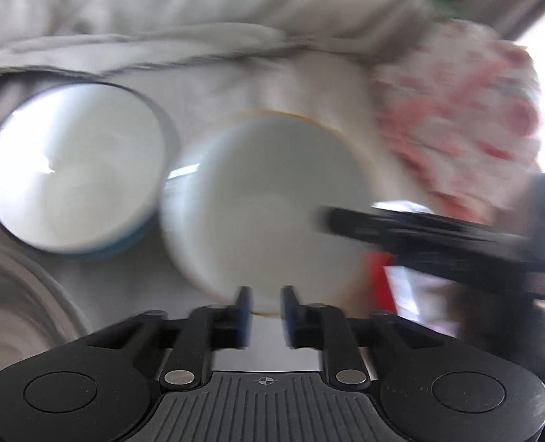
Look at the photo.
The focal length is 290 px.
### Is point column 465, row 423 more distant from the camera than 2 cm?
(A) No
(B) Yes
B

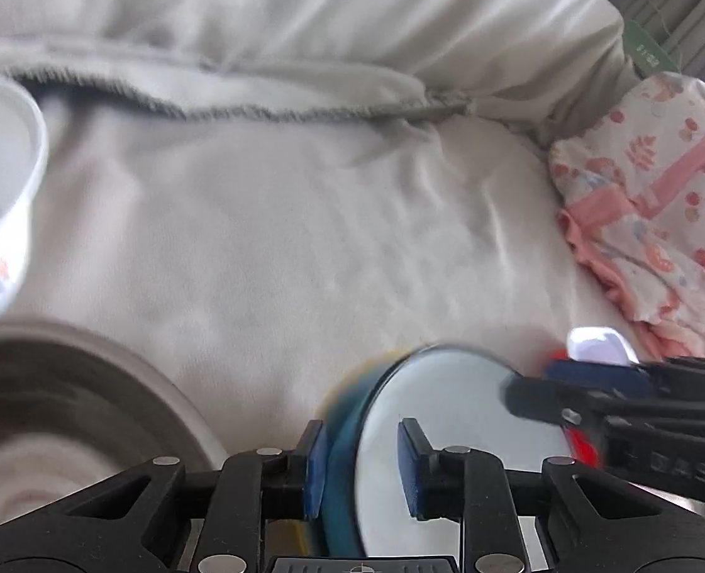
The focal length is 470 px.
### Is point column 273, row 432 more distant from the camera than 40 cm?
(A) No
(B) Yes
A

